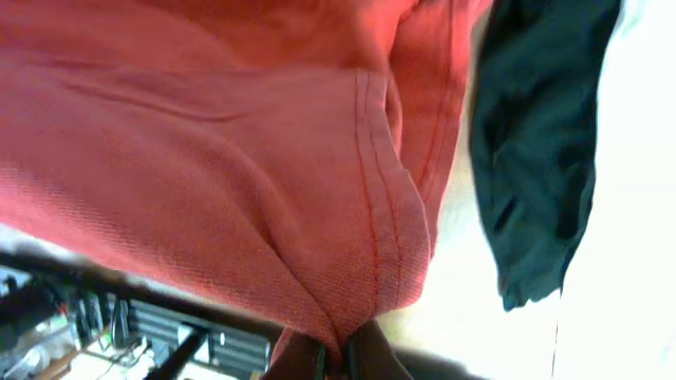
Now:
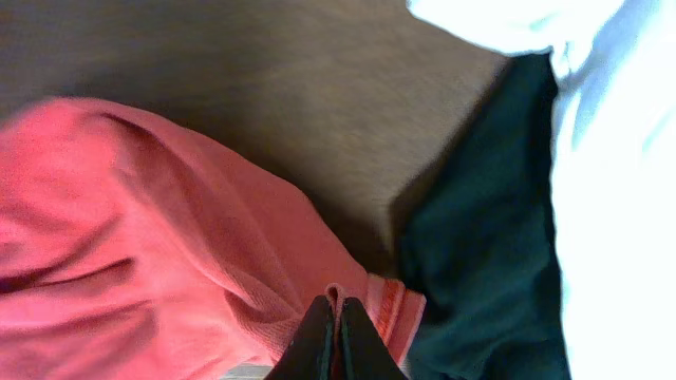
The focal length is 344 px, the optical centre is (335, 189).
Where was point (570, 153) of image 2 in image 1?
out of view
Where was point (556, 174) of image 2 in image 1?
out of view
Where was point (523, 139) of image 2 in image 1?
out of view
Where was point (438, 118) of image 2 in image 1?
out of view
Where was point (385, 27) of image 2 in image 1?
out of view
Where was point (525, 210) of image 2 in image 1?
out of view
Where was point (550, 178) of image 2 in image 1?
out of view
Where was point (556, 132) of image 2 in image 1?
out of view
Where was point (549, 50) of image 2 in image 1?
out of view
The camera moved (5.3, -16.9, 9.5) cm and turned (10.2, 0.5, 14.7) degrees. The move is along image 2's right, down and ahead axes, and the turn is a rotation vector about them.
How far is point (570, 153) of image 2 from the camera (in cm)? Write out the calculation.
In image 1: out of view, so can't triangulate
Depth by eye ~ 15.5 cm
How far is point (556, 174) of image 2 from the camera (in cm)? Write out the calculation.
In image 1: out of view, so can't triangulate
Depth by eye ~ 15.9 cm
